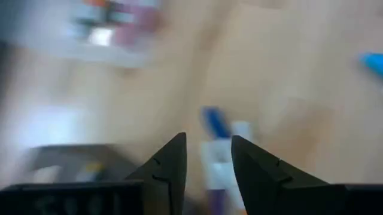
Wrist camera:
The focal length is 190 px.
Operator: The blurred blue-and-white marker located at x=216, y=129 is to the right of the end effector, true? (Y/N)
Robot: Y
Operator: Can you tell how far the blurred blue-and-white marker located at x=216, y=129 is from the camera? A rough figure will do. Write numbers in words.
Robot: Twenty-two centimetres
